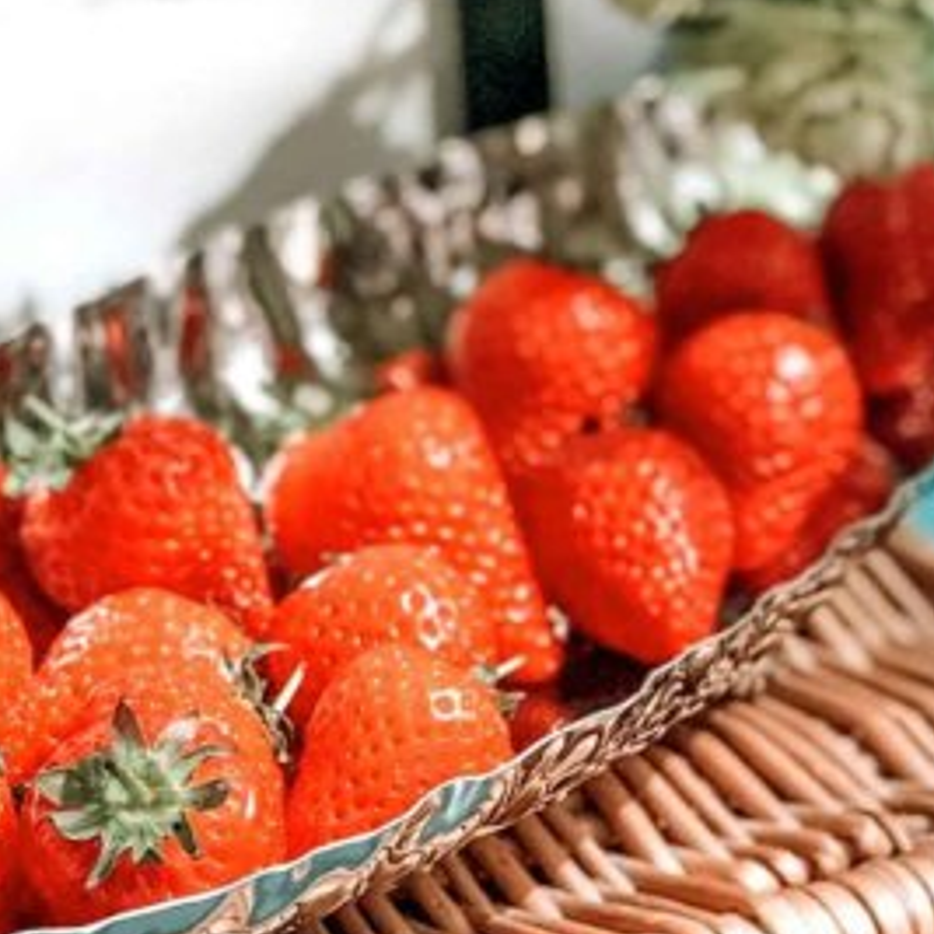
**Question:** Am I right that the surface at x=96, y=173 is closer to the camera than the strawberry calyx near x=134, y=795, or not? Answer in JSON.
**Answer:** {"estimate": false}

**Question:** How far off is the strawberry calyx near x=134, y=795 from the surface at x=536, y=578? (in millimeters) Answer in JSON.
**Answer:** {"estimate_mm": 126}

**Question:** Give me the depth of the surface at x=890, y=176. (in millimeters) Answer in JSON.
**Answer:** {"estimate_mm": 736}

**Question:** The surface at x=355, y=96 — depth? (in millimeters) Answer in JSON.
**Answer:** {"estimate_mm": 765}

